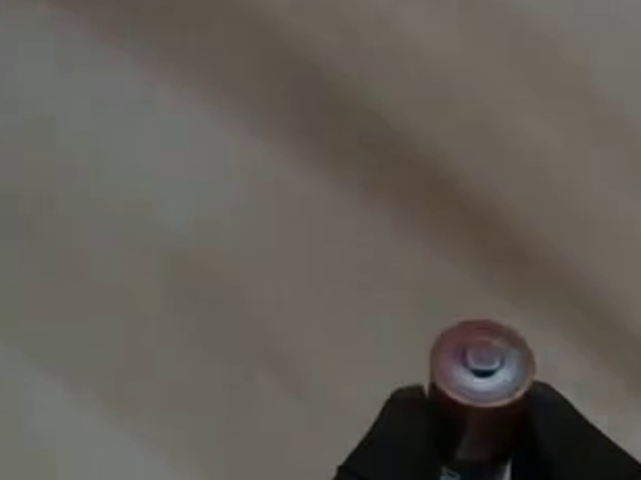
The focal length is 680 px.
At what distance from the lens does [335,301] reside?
0.147 metres

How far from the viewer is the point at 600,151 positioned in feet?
0.444

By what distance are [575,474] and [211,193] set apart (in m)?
0.098

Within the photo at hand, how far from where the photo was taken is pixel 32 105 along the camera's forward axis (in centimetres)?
14.6

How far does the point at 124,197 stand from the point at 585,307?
0.100 m

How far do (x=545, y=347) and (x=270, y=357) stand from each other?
0.061m

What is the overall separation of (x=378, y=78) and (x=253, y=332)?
60 millimetres

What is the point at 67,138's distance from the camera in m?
0.147

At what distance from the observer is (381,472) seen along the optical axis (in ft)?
0.233

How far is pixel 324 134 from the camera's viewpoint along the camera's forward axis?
0.141 meters

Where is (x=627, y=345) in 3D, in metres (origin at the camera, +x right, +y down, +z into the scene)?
(0.067, 0.023, 0.141)

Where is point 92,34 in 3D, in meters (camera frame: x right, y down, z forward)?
(-0.044, -0.040, 0.142)

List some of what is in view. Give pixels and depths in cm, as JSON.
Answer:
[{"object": "copper-and-black battery", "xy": [477, 378], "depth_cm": 8.9}]

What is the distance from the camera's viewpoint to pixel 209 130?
143 millimetres

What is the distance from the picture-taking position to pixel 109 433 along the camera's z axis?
158 millimetres
